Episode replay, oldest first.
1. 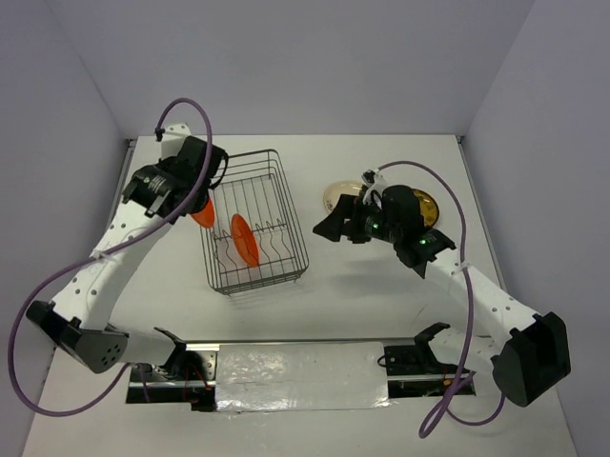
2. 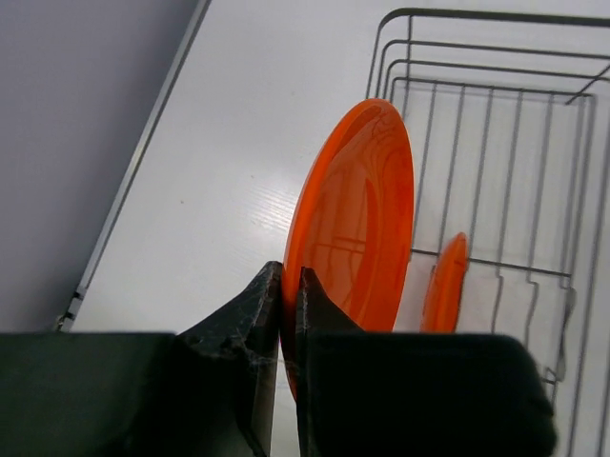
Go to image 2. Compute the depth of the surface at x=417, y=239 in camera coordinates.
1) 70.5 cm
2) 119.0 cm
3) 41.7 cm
3) 41.7 cm

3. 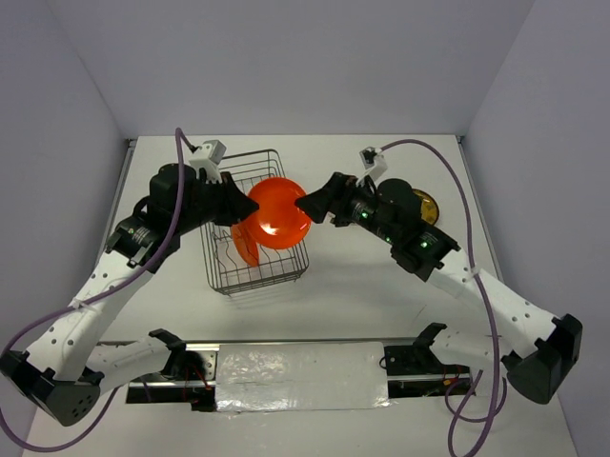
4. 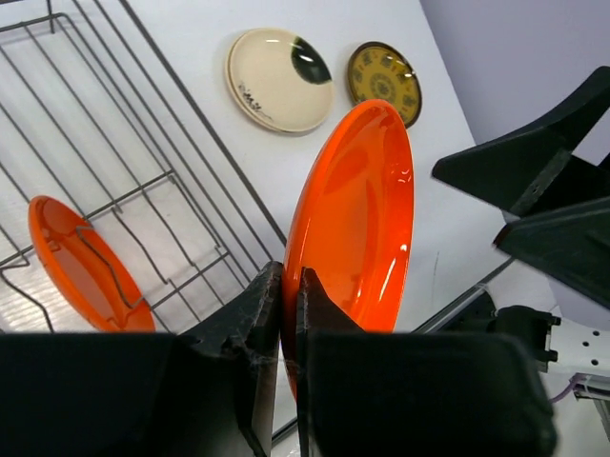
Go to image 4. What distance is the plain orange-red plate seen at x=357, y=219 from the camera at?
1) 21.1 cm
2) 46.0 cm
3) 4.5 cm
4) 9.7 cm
1) 21.1 cm

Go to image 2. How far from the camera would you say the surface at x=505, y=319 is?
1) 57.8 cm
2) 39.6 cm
2) 39.6 cm

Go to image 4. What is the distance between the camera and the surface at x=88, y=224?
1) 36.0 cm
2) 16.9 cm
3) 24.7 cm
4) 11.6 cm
1) 36.0 cm

